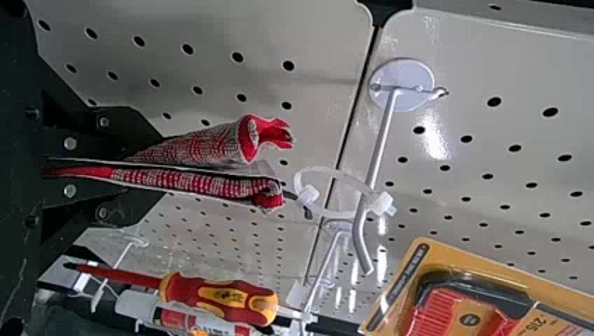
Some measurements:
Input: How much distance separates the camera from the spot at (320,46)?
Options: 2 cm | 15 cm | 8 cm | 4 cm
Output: 15 cm
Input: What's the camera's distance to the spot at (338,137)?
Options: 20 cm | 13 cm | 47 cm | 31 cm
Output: 20 cm
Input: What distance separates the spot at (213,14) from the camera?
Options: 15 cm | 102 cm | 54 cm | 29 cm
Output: 15 cm
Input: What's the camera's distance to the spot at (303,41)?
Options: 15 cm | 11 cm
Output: 15 cm
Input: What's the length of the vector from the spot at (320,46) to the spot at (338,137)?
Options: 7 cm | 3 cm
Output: 7 cm
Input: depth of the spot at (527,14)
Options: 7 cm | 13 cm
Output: 13 cm
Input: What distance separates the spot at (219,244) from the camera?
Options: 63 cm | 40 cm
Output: 40 cm
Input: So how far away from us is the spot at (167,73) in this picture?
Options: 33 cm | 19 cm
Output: 19 cm
